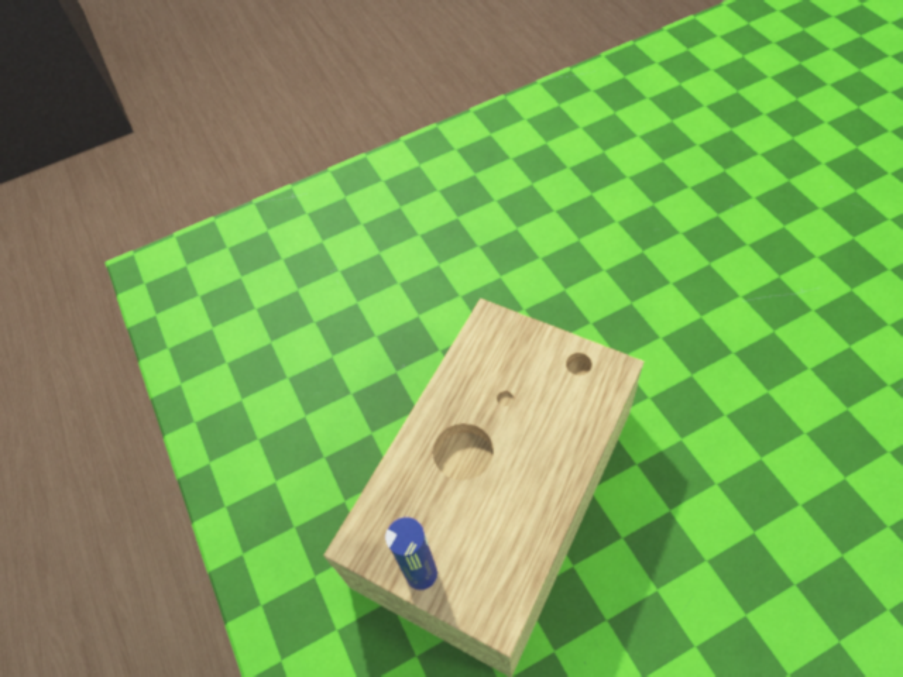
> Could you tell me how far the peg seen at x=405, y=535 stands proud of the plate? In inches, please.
approx. 2.4 inches
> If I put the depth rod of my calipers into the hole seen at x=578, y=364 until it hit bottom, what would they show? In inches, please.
approx. 0.4 inches
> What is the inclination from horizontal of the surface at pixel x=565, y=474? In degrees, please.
approx. 0 degrees
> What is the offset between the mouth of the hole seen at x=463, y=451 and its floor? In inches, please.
approx. 0.5 inches
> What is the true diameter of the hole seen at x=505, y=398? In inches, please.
approx. 0.4 inches
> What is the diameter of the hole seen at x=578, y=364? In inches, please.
approx. 0.6 inches
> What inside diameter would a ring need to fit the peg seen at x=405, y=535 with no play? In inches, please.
approx. 0.6 inches
